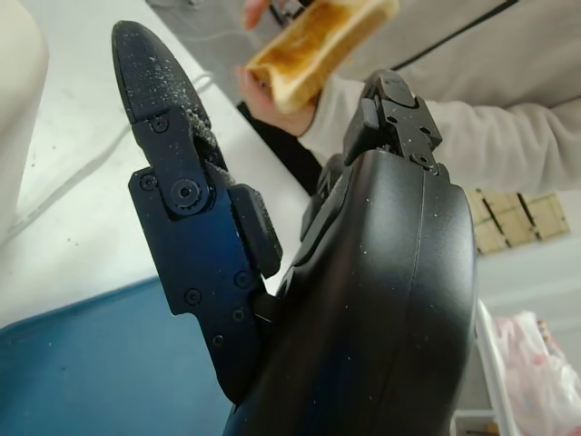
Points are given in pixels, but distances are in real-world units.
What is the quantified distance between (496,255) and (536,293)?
1.593ft

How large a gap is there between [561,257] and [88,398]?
3.794 m

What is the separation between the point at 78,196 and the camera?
8.63 inches

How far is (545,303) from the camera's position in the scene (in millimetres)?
2525

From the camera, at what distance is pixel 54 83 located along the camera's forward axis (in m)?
0.242

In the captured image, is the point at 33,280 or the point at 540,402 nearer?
the point at 33,280

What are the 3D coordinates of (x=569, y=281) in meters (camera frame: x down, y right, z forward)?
(0.650, 2.754, 2.503)

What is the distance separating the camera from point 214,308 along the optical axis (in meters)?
0.069

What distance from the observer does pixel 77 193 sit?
0.220 metres

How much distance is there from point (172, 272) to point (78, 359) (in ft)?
0.571

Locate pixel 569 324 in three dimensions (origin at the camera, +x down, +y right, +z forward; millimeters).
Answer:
(1022, 2644, 2384)

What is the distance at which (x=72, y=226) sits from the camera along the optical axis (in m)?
0.208

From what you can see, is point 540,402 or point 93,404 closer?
point 93,404

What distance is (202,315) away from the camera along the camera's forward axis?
0.225 ft

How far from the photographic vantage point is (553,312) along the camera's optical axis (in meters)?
2.475

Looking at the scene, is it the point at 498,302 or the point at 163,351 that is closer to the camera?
the point at 163,351

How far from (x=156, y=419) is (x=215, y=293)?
0.638ft
